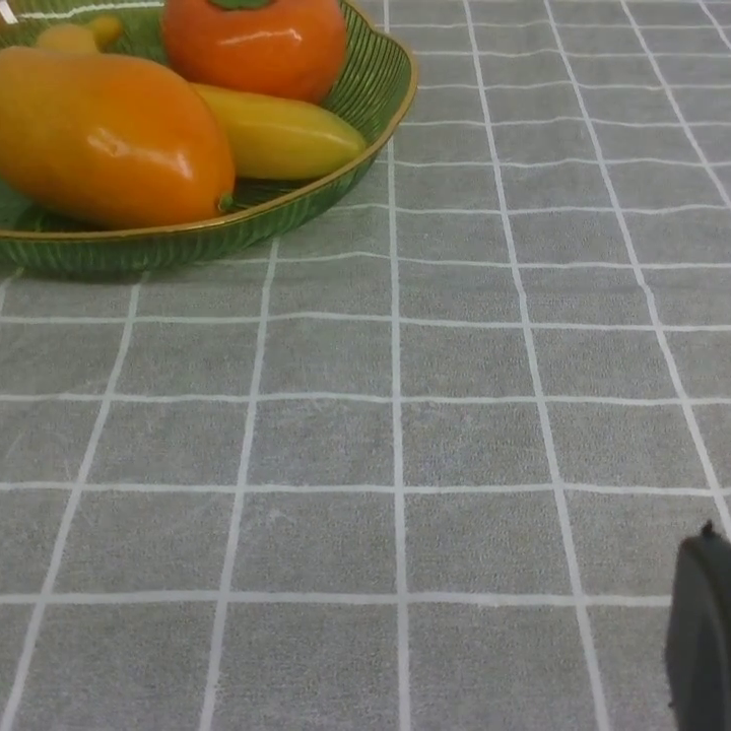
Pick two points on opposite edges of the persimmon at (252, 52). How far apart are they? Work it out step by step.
Actual size ~ 8.1 cm
Edges: (167, 52), (345, 52)
Apparent size = 345 - 167 = 178 px
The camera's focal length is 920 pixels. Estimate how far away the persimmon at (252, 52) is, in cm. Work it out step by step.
Distance from the camera = focal length * actual size / apparent size = 920 * 8.1 / 178 = 41.9 cm
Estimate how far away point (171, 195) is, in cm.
33.7
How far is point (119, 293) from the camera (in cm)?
34.3
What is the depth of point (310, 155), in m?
0.384
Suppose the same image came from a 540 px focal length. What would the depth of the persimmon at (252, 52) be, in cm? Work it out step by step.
Distance from the camera = focal length * actual size / apparent size = 540 * 8.1 / 178 = 24.6 cm
